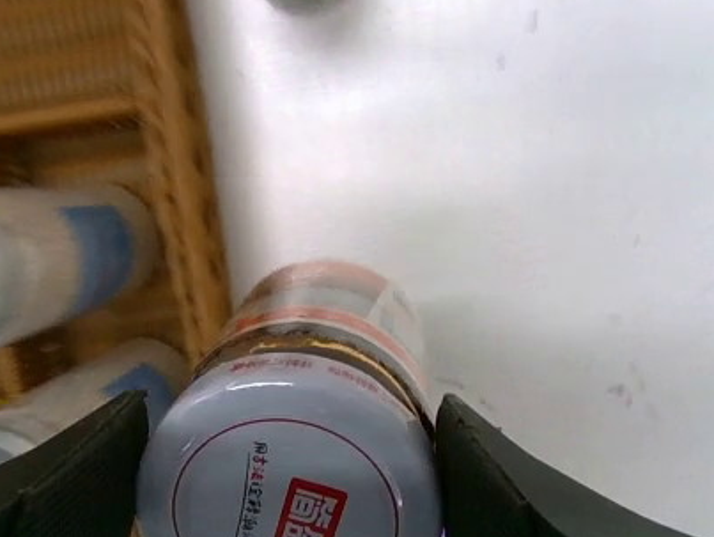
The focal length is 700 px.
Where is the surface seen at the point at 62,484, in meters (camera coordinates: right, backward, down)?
(-0.042, -0.095, 0.031)

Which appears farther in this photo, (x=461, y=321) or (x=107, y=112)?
(x=461, y=321)

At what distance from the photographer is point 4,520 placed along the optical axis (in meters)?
0.077

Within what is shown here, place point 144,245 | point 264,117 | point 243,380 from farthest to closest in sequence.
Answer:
point 264,117 > point 144,245 > point 243,380

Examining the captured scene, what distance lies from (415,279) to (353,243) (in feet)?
0.121

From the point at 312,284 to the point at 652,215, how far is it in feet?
0.786

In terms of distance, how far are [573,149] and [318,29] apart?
0.137m

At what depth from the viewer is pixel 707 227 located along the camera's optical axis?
35.0cm

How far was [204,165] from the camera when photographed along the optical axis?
33.6cm

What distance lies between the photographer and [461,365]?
1.205 ft

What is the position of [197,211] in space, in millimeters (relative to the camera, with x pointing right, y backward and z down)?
(-70, -305, -25)

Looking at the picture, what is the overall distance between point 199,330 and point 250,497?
0.194 metres

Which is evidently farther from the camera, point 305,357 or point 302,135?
point 302,135

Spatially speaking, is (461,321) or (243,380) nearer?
(243,380)

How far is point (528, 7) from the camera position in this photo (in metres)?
0.341

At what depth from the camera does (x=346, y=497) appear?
0.124 meters

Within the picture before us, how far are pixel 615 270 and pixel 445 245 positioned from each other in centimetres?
8.6

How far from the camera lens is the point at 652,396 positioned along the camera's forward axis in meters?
0.363

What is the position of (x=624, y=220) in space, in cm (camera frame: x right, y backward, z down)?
(13.2, -35.2, -2.3)

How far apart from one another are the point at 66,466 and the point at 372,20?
294 mm

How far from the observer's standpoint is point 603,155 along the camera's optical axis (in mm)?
348

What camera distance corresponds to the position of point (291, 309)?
6.05 inches

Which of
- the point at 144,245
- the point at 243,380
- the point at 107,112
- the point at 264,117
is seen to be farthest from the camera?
the point at 264,117
